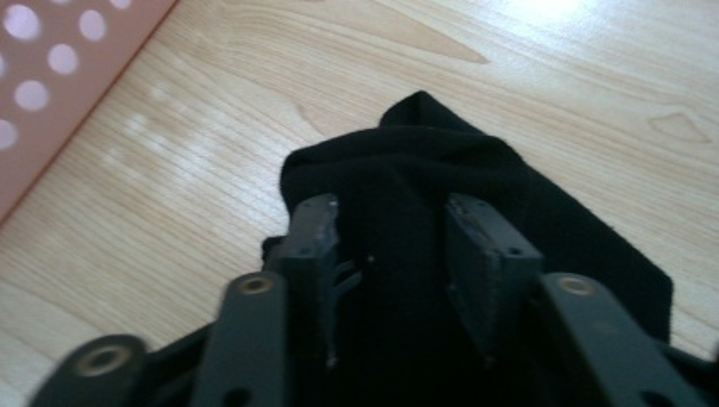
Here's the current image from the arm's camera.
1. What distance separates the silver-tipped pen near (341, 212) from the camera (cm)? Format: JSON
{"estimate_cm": null}
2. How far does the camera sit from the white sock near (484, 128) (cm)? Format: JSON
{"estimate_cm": null}
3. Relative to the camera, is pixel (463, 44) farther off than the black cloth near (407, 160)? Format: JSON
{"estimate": true}
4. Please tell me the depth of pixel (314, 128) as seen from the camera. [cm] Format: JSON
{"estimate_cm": 13.6}
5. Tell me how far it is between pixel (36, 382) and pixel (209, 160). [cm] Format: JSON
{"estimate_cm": 8.6}
